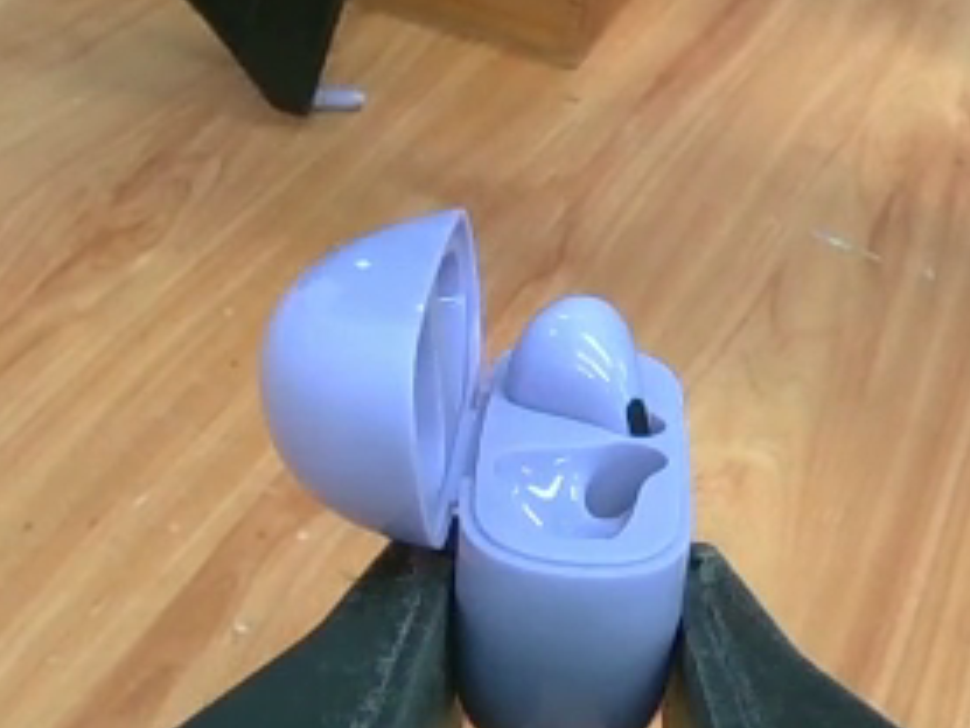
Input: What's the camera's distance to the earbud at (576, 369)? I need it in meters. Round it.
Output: 0.13 meters
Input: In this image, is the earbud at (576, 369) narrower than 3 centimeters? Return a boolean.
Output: true
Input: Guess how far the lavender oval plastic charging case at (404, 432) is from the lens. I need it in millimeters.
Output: 110 millimeters
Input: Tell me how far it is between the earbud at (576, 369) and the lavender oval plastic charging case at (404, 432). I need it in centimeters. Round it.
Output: 3 centimeters
